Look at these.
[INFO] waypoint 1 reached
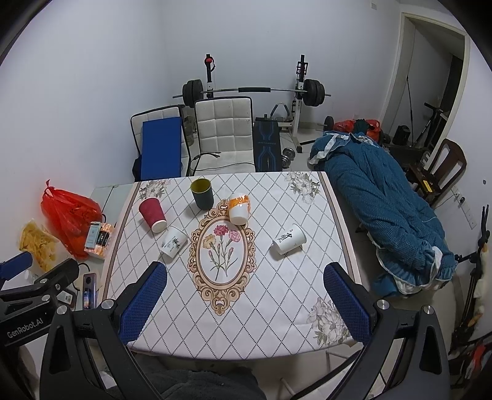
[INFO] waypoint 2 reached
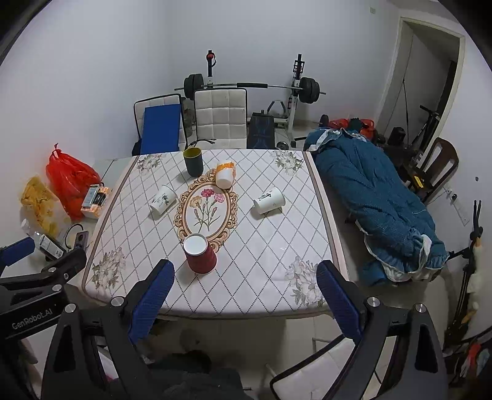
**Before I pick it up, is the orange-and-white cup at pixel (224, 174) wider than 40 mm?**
yep

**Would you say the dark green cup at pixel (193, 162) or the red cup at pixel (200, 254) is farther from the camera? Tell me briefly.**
The dark green cup.

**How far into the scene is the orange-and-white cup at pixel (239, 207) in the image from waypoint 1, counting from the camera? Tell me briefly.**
About 624 mm.

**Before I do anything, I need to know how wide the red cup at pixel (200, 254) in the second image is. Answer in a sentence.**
I'd say 72 mm.

